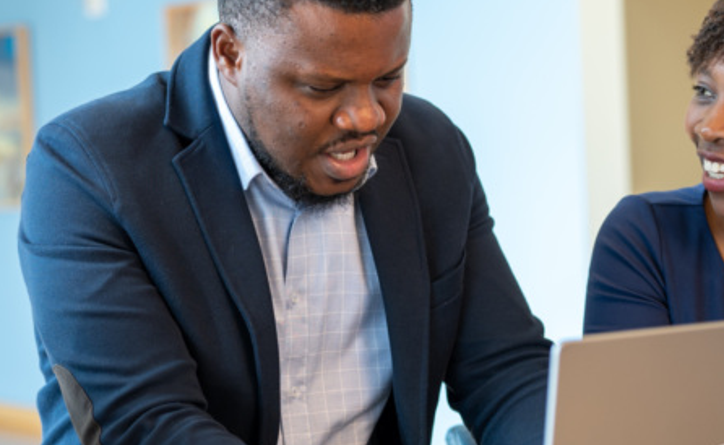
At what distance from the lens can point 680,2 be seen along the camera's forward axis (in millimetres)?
6762

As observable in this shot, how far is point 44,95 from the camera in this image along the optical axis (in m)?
8.10

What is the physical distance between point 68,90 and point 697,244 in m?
6.03

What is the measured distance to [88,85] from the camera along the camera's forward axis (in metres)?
7.74

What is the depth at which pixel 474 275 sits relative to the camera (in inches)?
82.9

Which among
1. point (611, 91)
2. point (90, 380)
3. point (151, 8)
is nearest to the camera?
point (90, 380)

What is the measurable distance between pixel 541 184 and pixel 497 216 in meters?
0.27

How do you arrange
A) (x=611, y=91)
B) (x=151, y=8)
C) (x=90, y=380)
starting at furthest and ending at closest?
(x=151, y=8)
(x=611, y=91)
(x=90, y=380)

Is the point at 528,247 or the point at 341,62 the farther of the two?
the point at 528,247

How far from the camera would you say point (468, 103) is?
5.83 meters

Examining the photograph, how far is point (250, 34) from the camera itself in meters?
1.83

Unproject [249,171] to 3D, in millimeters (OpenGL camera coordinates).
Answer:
(-135, 61, -1926)

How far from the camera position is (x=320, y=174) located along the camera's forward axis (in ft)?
6.05

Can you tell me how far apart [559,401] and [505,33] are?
181 inches

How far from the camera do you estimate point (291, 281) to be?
1.97 m

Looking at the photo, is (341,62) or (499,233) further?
(499,233)

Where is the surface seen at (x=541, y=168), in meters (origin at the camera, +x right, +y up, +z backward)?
(0.62, 0.19, -5.58)

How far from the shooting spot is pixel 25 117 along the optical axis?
8187 millimetres

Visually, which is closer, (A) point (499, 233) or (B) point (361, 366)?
(B) point (361, 366)

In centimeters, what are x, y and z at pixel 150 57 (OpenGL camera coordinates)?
(-96, 74, -727)

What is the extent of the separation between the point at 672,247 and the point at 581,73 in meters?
3.18

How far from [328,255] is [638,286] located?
0.46 metres

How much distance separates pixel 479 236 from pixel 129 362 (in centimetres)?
59
